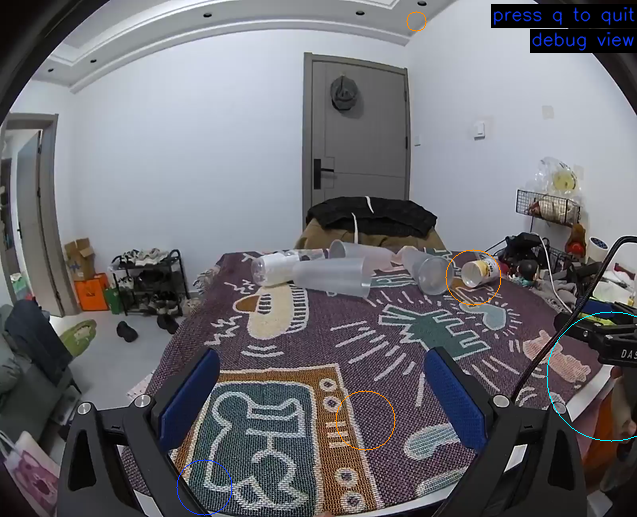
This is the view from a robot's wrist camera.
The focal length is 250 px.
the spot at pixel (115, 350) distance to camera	1.252 meters
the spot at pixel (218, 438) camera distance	0.189 meters
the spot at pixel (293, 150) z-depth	1.666 meters
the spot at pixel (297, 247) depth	0.910 meters
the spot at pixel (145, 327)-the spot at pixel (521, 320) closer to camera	the spot at pixel (521, 320)
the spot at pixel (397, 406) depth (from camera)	0.237 meters
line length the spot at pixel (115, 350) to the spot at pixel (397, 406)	1.917 meters
